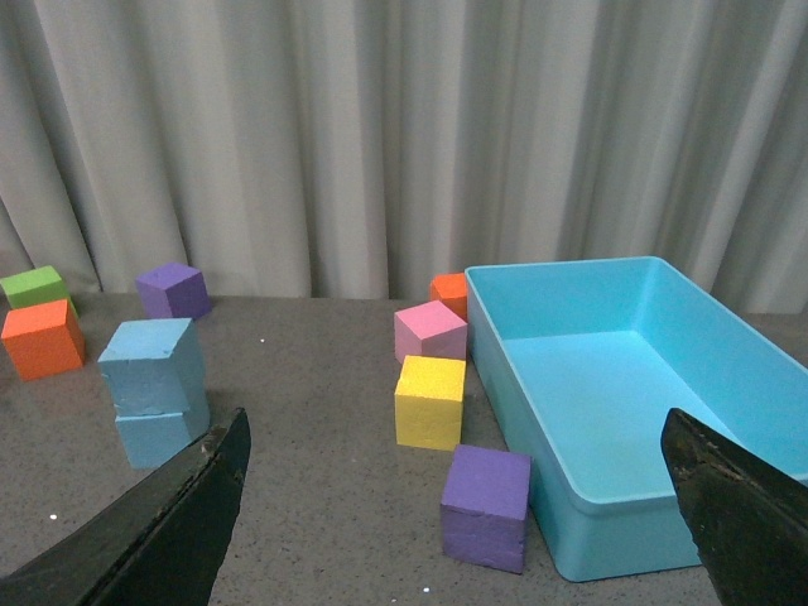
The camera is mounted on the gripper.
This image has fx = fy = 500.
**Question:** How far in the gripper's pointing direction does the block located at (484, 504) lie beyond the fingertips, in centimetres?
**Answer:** 15.7

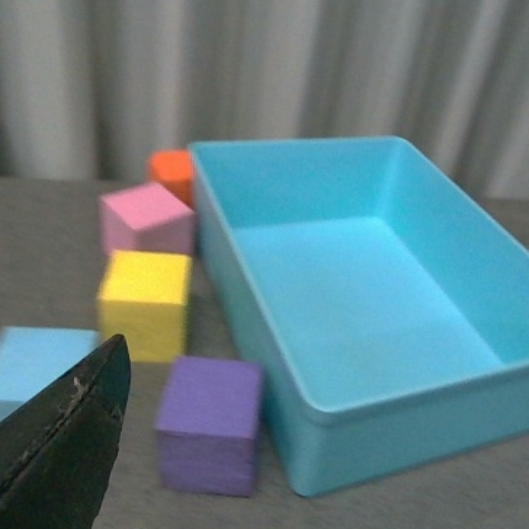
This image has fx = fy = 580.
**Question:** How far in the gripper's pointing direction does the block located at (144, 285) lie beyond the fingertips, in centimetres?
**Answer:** 27.2

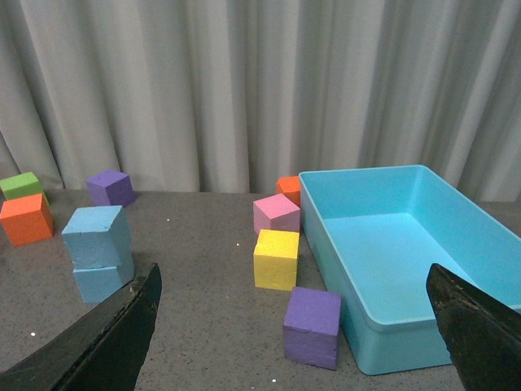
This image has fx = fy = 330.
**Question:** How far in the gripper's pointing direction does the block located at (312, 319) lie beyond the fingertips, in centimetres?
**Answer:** 16.4

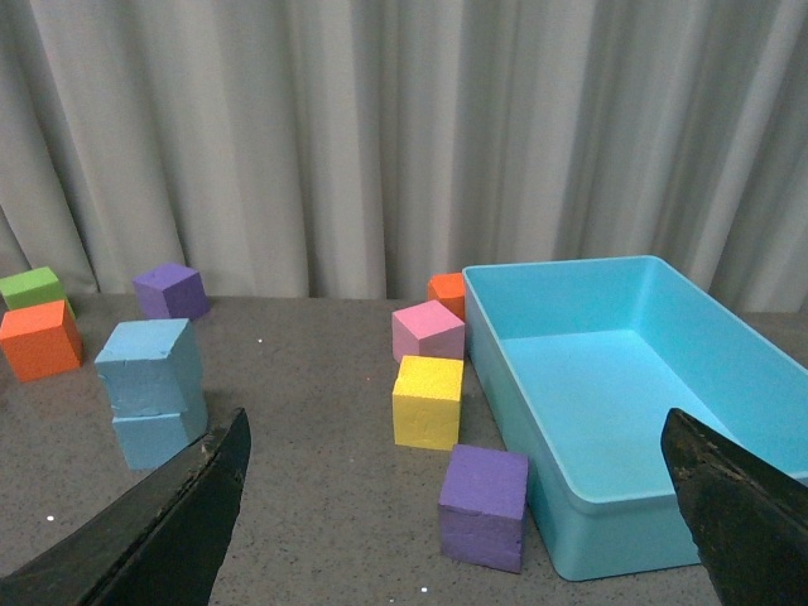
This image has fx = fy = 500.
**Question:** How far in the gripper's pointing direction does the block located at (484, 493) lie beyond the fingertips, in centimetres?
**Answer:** 16.6

